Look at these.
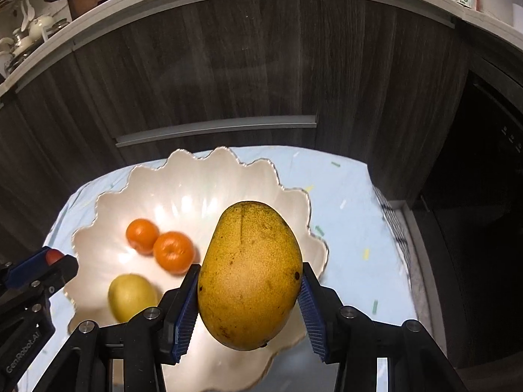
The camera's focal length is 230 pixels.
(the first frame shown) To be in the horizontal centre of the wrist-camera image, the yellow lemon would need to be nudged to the right.
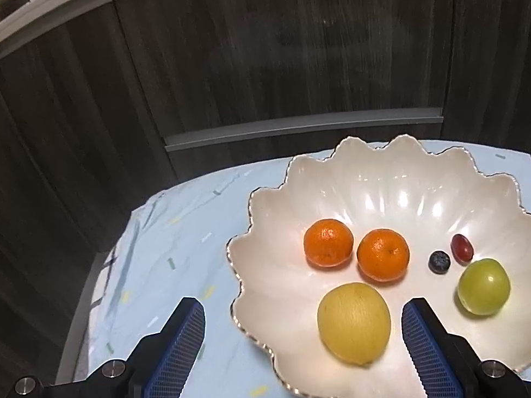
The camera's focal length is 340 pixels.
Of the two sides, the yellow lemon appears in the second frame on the right.
